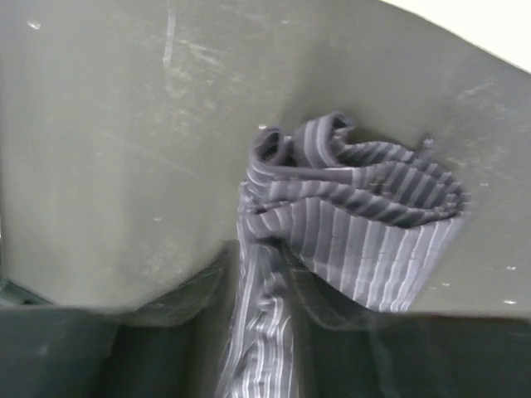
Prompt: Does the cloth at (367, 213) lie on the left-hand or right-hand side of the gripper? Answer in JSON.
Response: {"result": "right"}

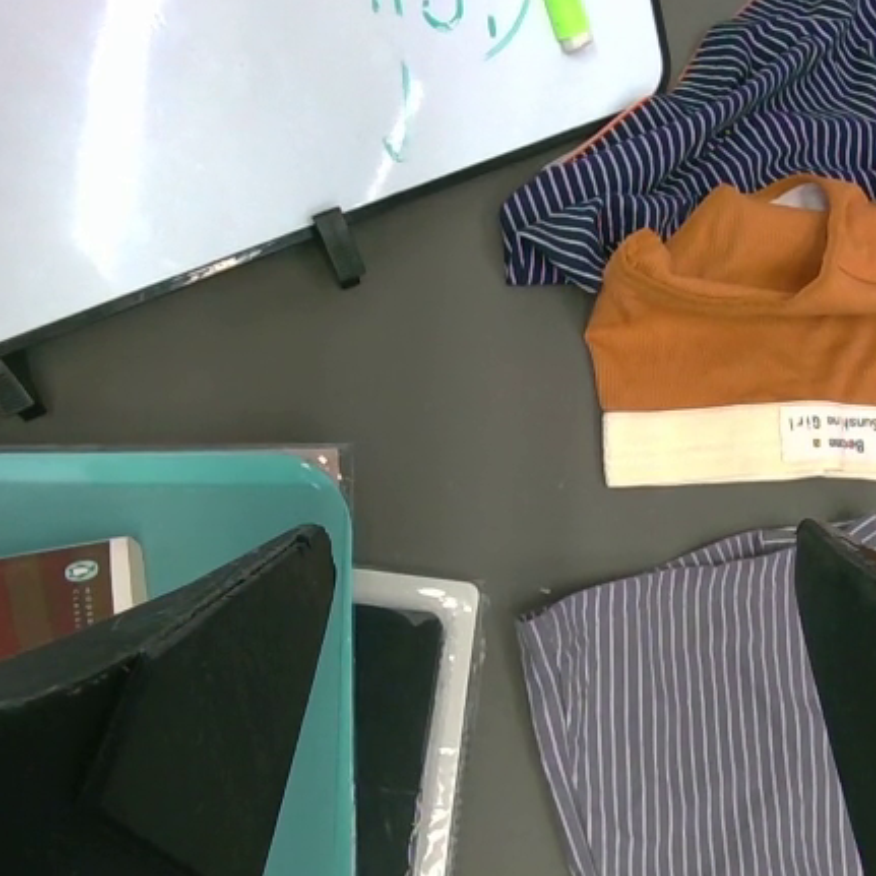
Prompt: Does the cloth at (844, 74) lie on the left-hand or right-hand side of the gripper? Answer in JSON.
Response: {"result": "right"}

